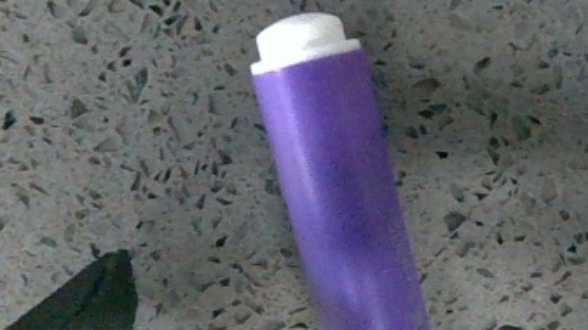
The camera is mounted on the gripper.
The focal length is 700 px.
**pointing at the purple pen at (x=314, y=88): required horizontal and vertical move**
Approximately 1.3 centimetres left and 3.0 centimetres up.

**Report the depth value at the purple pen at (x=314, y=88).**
That's 8.8 centimetres.

